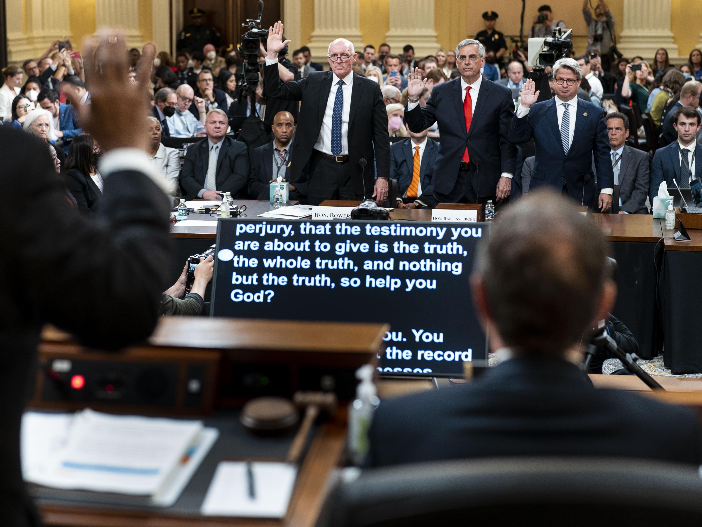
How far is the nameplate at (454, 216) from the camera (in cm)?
511.3
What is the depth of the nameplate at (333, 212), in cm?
537.5
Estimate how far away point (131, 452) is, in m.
1.52
